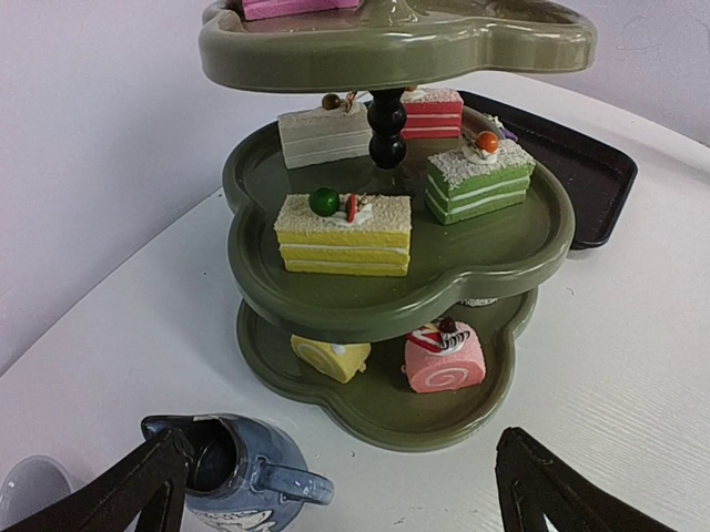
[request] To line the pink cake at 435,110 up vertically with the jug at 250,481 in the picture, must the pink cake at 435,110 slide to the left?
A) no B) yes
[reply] B) yes
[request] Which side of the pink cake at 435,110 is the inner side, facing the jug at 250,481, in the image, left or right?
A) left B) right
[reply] A) left
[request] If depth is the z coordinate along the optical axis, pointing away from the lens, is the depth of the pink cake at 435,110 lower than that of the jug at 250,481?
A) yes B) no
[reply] B) no
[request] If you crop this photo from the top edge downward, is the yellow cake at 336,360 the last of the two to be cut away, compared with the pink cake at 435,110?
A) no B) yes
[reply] B) yes
